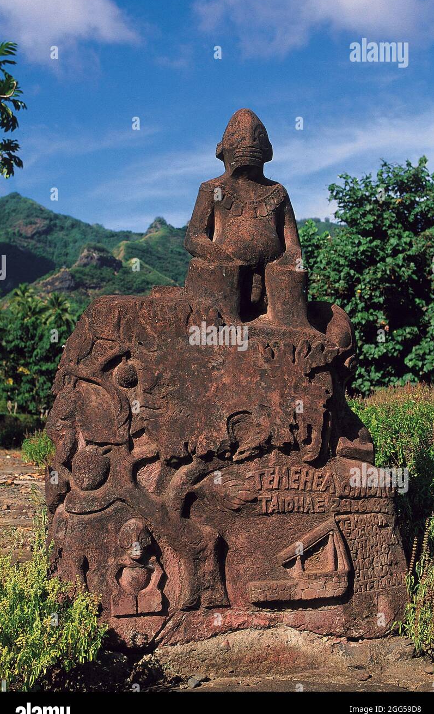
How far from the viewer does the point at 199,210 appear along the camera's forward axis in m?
5.20

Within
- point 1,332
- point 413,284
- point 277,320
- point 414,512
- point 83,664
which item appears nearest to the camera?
point 83,664

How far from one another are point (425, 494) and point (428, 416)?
9.84 ft

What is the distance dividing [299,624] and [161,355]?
201 centimetres

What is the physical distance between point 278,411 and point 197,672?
1763mm

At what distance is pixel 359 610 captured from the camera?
4.63 m

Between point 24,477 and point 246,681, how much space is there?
24.8 feet

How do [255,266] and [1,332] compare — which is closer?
[255,266]

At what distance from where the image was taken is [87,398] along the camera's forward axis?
457 cm

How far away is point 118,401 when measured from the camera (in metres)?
4.53

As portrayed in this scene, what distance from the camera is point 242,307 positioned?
503cm

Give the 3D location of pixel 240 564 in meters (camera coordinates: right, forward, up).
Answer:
(0.16, 4.58, -1.38)

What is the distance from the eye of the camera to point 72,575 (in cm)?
442

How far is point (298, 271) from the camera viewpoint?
195 inches

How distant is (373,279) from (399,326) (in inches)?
48.4

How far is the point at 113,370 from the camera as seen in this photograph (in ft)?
15.2

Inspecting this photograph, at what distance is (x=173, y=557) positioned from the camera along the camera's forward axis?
4542 millimetres

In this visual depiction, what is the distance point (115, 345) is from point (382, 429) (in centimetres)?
508

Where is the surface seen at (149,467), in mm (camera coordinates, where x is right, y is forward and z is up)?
(-451, 4597, -736)

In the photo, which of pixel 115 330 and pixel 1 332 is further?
pixel 1 332

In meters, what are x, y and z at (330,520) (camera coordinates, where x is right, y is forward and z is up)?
(0.77, 4.65, -1.10)

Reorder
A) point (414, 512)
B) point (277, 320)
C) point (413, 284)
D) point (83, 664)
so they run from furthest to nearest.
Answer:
point (413, 284)
point (414, 512)
point (277, 320)
point (83, 664)

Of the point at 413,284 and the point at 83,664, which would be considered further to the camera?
the point at 413,284
